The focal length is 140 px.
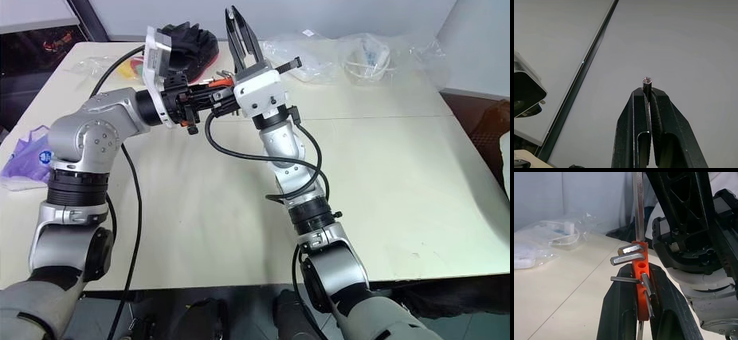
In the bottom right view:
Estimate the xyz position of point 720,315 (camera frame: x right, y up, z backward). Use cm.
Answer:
(10.4, -6.5, -15.0)

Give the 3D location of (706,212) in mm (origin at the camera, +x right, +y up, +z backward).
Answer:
(45, 25, -77)

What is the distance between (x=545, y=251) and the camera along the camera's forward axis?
16.26 inches

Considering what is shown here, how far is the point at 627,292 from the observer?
0.066 m

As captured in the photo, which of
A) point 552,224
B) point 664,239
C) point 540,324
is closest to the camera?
point 664,239

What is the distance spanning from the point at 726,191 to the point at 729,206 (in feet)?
0.050

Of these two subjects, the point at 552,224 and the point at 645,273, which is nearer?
the point at 645,273

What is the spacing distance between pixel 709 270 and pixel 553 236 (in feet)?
1.785

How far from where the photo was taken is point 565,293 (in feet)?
1.097

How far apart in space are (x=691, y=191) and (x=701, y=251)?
0.043 meters

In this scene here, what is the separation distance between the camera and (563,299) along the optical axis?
1.045ft

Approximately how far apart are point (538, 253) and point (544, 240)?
0.101 meters

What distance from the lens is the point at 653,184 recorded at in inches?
2.82

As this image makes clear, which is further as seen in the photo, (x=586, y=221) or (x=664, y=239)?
(x=586, y=221)

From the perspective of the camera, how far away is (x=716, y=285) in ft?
0.340

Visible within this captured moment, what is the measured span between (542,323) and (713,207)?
316 millimetres

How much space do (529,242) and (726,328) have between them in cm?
52.5

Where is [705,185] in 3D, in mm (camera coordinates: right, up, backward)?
(40, 36, -69)

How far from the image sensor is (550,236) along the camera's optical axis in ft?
1.686

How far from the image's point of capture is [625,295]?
0.210ft

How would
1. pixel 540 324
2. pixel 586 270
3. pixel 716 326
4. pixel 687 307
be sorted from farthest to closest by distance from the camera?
pixel 586 270
pixel 540 324
pixel 716 326
pixel 687 307

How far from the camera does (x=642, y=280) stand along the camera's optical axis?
73 millimetres
